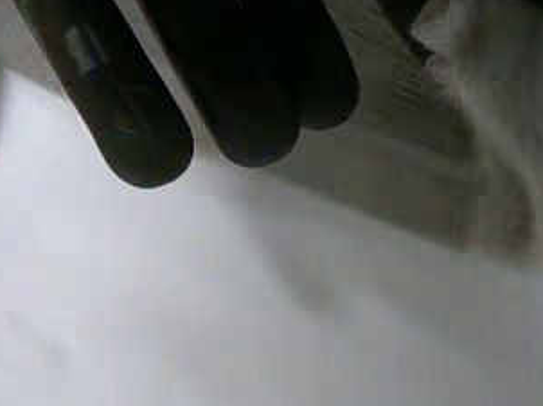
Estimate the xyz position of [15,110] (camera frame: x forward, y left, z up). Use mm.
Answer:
(271, 95, 35)

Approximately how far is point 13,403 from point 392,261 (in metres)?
0.13

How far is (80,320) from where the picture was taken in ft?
0.74

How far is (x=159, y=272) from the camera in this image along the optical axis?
0.22 m

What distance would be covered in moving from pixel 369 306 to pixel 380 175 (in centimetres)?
3.5

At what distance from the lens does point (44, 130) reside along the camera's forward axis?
0.26 metres

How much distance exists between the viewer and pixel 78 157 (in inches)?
9.73

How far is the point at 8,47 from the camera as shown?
28.3 centimetres

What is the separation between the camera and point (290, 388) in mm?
185

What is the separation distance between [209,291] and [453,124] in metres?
0.08

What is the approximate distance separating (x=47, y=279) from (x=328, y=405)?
0.11 meters

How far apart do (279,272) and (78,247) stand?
0.253 ft

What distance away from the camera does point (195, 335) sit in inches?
8.00

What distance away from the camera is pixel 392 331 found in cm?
17.4

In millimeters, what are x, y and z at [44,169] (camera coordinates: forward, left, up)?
(254, 79, 12)

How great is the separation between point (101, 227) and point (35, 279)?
0.101ft

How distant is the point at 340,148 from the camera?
0.20 m

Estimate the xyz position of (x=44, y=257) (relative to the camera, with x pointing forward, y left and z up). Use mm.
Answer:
(243, 75, -18)
